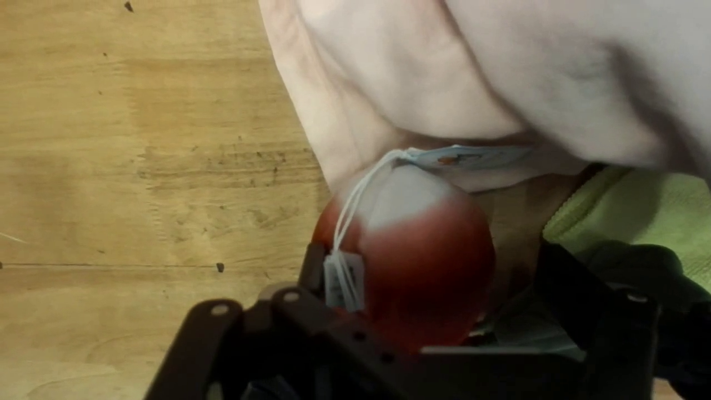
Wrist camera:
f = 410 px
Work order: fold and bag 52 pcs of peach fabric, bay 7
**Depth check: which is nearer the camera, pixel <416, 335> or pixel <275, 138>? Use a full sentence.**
Of pixel <416, 335> and pixel <275, 138>, the lower depth value goes to pixel <416, 335>.

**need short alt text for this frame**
Wrist view of fabric and red object on wood

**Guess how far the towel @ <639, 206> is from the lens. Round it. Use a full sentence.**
The towel @ <639, 206> appears at a camera distance of 19cm.

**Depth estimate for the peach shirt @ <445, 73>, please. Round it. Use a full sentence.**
In this image, the depth of the peach shirt @ <445, 73> is roughly 14cm.

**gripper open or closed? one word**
Open

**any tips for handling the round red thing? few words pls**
grip gently, don't snag the string

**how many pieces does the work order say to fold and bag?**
52 pcs

